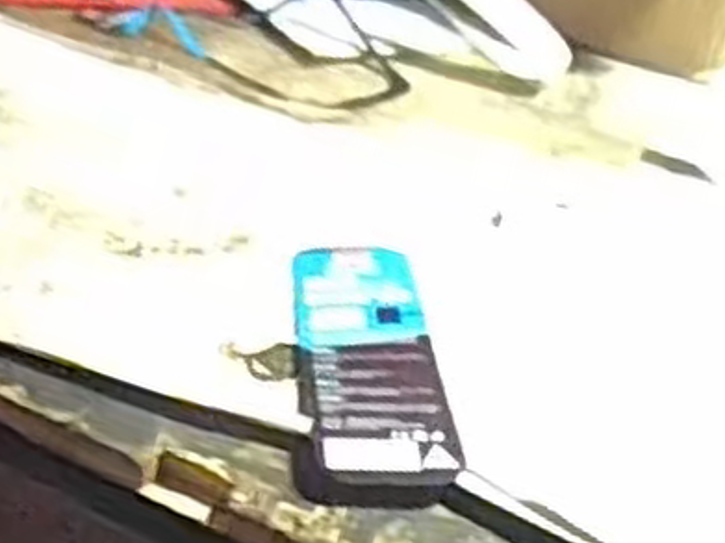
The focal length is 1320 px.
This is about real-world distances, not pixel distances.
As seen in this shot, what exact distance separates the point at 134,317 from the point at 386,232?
0.143 meters

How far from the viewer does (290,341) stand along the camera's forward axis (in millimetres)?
576

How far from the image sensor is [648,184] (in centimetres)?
73.2

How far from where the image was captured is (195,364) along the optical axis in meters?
0.559

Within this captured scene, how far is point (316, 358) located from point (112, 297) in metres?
0.104

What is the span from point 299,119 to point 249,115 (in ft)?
0.096

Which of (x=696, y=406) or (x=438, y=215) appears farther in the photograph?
(x=438, y=215)

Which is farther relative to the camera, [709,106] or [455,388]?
[709,106]

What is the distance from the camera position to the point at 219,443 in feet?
1.692

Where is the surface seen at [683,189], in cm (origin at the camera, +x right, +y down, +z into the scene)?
(17.2, -4.3, 72.8)

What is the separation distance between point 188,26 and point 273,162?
0.516 feet

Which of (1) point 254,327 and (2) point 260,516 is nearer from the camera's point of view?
(2) point 260,516

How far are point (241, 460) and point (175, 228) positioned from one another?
6.97 inches

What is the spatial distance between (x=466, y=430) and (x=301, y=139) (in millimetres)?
279

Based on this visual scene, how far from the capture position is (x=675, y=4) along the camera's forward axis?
820 millimetres

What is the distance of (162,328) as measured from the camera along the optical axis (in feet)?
1.900

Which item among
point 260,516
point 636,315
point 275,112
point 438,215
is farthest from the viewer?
point 275,112

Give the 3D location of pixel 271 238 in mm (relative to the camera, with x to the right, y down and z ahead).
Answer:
(-45, -16, 650)

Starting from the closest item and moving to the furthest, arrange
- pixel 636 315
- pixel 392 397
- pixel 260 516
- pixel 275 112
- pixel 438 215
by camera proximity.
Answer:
pixel 260 516 → pixel 392 397 → pixel 636 315 → pixel 438 215 → pixel 275 112

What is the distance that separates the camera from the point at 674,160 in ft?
2.470

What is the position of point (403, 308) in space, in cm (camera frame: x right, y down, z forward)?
(1.8, 1.7, 59.9)

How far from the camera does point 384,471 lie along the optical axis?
500 millimetres

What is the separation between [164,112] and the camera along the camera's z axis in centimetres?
77.2
